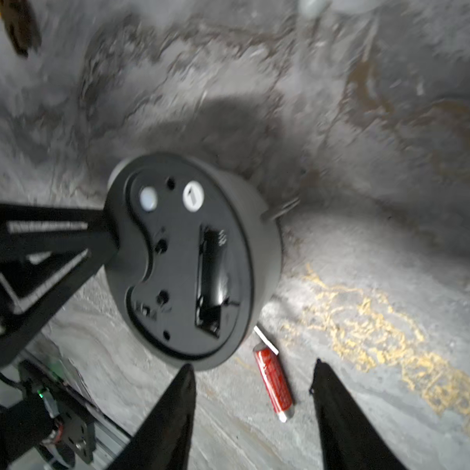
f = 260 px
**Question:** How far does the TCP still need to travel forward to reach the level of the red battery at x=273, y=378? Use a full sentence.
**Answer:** The approach-axis offset between the TCP and the red battery at x=273, y=378 is 5 centimeters.

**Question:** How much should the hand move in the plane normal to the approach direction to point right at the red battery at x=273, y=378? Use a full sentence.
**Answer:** The alignment correction needed for the red battery at x=273, y=378 in the end effector's frame is 1 centimeter right and 8 centimeters down.

